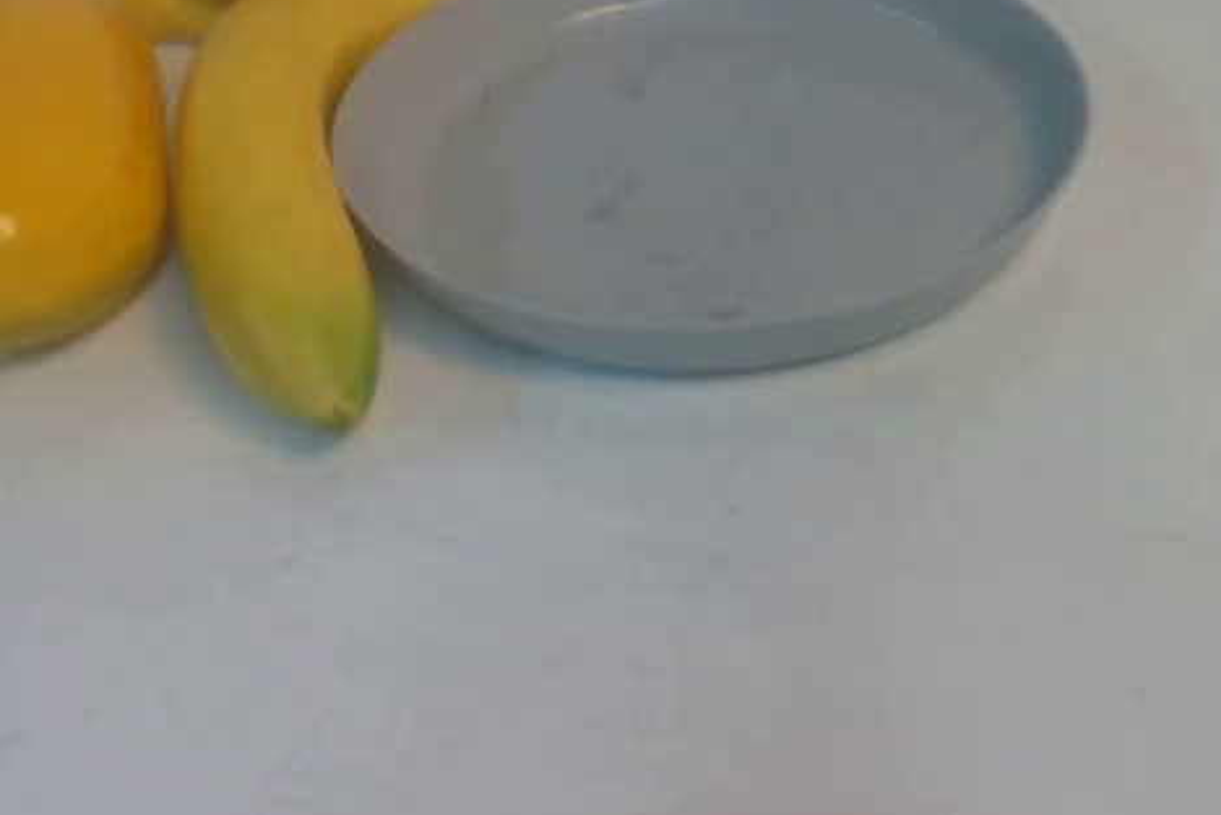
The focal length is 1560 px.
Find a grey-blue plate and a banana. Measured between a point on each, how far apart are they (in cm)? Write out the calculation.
Grey-blue plate: pixel (714, 149), depth ~ 37.3 cm
Banana: pixel (277, 214), depth ~ 31.4 cm
Offset in the image plane ~ 8.6 cm
Depth offset = 37.3 - 31.4 = 5.9 cm
Total distance = sqrt(offset in the image plane**2 + depth offset**2) = sqrt(8.6**2 + 5.9**2) = 10.4 cm
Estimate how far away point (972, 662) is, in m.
0.27
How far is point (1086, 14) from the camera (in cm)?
43.1
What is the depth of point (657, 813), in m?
0.24
